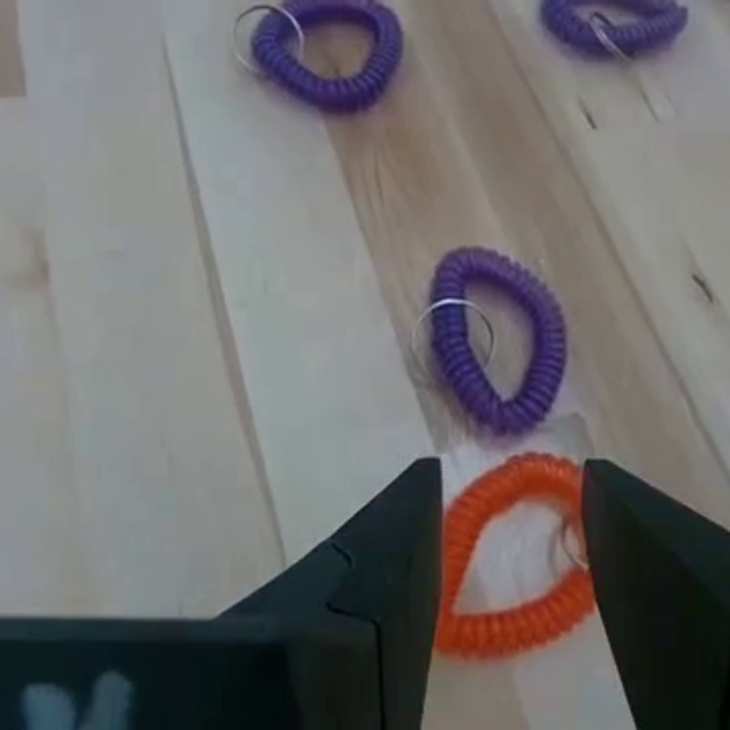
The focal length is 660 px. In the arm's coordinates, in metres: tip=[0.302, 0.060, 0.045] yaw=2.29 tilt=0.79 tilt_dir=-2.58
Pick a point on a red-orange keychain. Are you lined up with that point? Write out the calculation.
Red-orange keychain: pixel (514, 552)
Spot straight below the gripper: (458, 538)
Error right in the picture ≈ 0.014 m
Error up in the picture ≈ -0.003 m
Picture right, in the arm's axes = (cos(yaw), sin(yaw)) = (cos(2.29), sin(2.29)) = (-0.659, 0.752)
Picture up, in the arm's axes = (-sin(yaw), cos(yaw)) = (-0.752, -0.659)
Move = error right × picture right + error up × picture up = 0.014 × (-0.659, 0.752) + (-0.003) × (-0.752, -0.659) = (-0.007, 0.013) m
Goal = tip + move = (0.302, 0.060) + (-0.007, 0.013) = (0.295, 0.073) m
Length of the move = √((-0.007)² + 0.013²) = 0.015 m
Lined up (within 0.02 m)? 0.015 < 0.02, so yes
